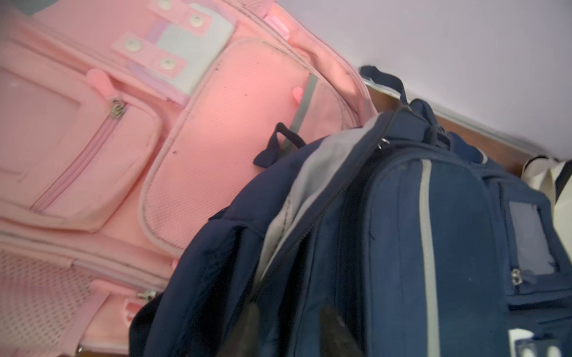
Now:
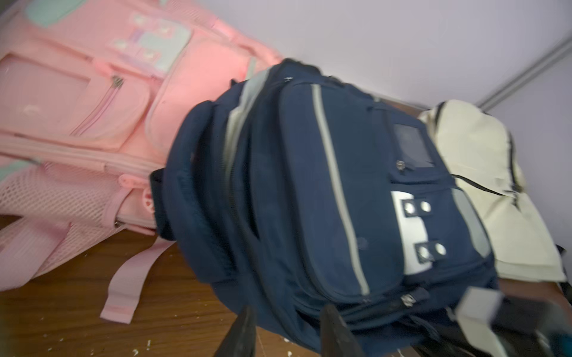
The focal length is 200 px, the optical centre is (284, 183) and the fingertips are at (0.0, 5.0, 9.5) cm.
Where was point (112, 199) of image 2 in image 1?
[78, 314]
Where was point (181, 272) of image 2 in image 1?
out of view
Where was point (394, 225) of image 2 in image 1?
out of view
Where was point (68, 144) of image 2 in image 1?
[26, 225]
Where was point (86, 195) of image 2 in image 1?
[42, 309]
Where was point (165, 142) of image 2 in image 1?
[164, 229]
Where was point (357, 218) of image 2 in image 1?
out of view
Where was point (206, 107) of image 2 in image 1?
[227, 227]
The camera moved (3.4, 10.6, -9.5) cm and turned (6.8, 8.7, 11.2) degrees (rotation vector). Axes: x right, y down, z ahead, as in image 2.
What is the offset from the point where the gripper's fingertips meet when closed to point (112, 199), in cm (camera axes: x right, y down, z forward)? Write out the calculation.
In image 1: (78, 314)
Lens distortion: small
Corrected for the turn = (78, 314) rotated by (-6.8, -8.7, -11.2) degrees = (15, 440)
Disparity in y = 440 − 199 = 241 px
Pixels from centre = 440 − 183 = 257 px
Depth = (focal length × move down − pixels from centre × move ahead) ÷ disparity = (200 × 10.6 − 257 × (-9.5)) ÷ 241 = (2120 − (-2441.5)) ÷ 241 = 4561.5 ÷ 241 = 18.9 cm
Right of the camera = (x − centre x) × depth ÷ focal length = (112 − 284) × 18.9 ÷ 200 = -16.3 cm
Down from the camera = (y − centre y) × depth ÷ focal length = (199 − 183) × 18.9 ÷ 200 = 1.5 cm
Offset = (right, down, depth) − fingertips = (-16.3, 1.5, 18.9) − (0.0, 5.0, 9.5) = (-16.3, -3.5, 9.4) cm
If I closed now, would that point be between the fingertips? no
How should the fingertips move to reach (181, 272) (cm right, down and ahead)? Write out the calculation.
In image 1: out of view, so can't triangulate
Depth ≈ 21.8 cm
Right of the camera ≈ -11.2 cm
Down from the camera ≈ 9.1 cm
Offset = (right, down, depth) − fingertips = (-11.2, 9.1, 21.8) − (0.0, 5.0, 9.5) = (-11.2, 4.1, 12.3) cm
If I closed now, would that point be between the fingertips? no
